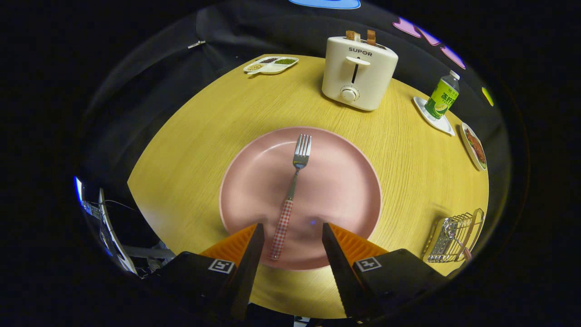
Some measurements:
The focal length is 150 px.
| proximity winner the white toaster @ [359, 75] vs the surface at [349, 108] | the white toaster @ [359, 75] |
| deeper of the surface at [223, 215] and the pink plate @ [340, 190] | the pink plate @ [340, 190] |
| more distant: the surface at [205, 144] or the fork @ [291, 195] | the surface at [205, 144] |
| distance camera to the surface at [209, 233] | 18 cm |
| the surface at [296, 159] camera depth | 21 cm |
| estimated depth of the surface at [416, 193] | 19 cm |
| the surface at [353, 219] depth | 17 cm |
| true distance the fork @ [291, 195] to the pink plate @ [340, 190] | 7 cm |
